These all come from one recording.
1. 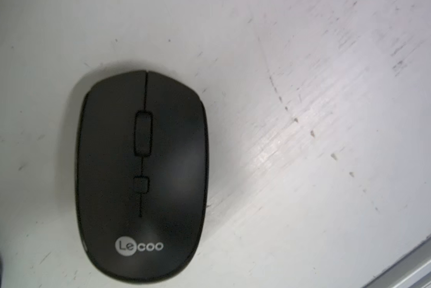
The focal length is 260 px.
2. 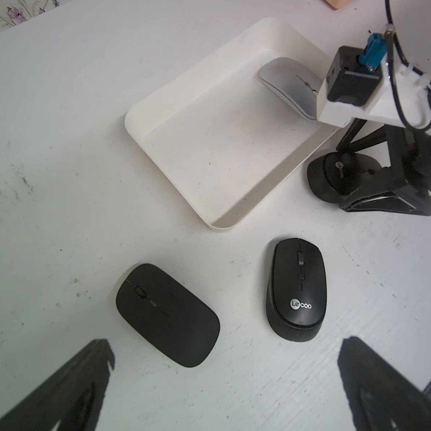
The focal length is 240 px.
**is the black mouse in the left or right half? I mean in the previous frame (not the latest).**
left

